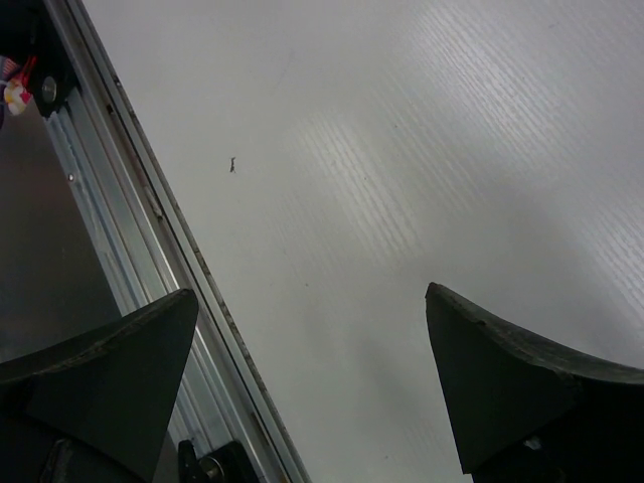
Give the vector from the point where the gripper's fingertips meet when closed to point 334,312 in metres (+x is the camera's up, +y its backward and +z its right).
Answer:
(-0.027, -0.124, 0.012)

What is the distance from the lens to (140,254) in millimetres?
380

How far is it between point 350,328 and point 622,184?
17.1cm

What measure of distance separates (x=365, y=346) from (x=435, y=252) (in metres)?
0.078

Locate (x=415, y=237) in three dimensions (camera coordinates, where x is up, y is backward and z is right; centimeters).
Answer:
(0.4, -24.3, 5.6)

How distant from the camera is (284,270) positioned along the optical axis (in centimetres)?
29.4

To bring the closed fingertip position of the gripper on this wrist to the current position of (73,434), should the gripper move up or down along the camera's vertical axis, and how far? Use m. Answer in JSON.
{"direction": "down", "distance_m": 0.018}

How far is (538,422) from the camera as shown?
71 mm

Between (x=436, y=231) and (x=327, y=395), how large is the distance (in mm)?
137

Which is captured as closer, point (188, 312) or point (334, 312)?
point (188, 312)

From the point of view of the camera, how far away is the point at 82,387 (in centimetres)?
7.9

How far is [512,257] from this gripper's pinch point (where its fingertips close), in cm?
12.7

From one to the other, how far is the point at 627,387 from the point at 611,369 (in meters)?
0.024

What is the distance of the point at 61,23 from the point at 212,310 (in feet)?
1.212

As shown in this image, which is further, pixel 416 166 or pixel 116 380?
pixel 416 166

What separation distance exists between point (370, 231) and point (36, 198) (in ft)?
1.449

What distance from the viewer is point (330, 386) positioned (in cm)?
27.7

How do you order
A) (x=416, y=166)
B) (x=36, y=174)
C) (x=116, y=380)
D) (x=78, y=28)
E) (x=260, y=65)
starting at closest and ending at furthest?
1. (x=116, y=380)
2. (x=416, y=166)
3. (x=260, y=65)
4. (x=78, y=28)
5. (x=36, y=174)

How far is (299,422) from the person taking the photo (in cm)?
29.2

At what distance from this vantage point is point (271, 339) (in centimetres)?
30.3

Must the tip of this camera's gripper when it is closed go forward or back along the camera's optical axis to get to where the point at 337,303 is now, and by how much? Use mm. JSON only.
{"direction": "forward", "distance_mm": 123}

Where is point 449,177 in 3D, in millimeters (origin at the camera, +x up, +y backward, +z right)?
(39, -232, 73)

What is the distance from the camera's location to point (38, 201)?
0.476 meters

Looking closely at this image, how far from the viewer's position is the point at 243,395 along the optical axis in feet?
1.071

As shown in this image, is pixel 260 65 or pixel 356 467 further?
pixel 260 65

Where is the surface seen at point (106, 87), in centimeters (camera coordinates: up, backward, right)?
(16.5, -41.4, -22.9)

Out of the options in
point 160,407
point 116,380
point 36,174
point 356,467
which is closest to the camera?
point 116,380
